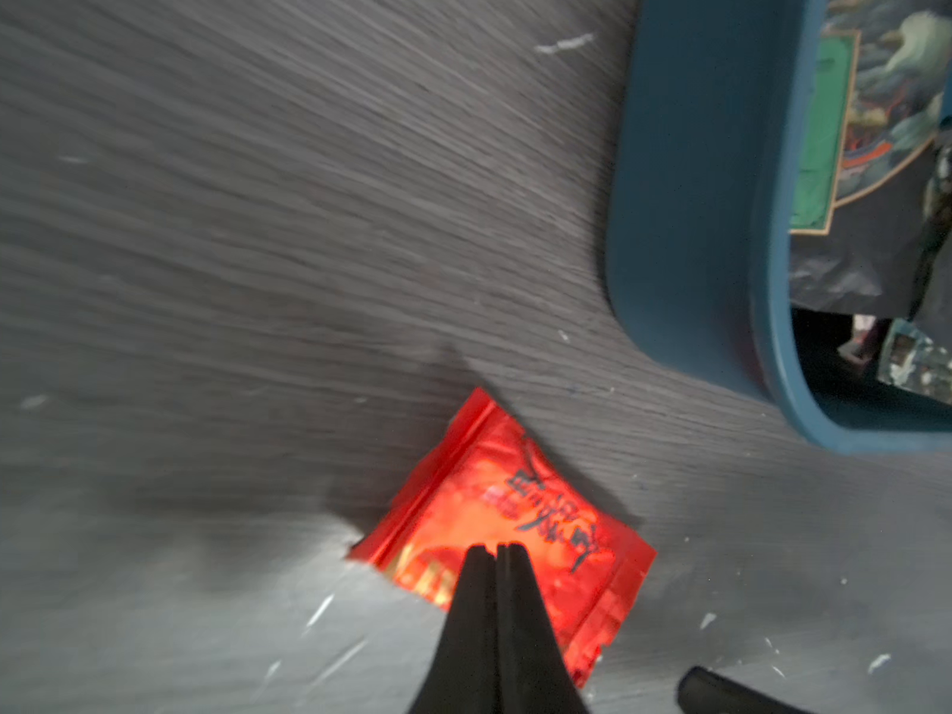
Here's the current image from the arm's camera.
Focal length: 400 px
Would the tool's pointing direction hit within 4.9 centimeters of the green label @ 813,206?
nope
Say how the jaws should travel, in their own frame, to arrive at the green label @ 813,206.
right: 9.3 centimeters, up: 7.0 centimeters, forward: 5.5 centimeters
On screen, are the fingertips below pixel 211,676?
nope
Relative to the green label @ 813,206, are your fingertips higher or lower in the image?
lower
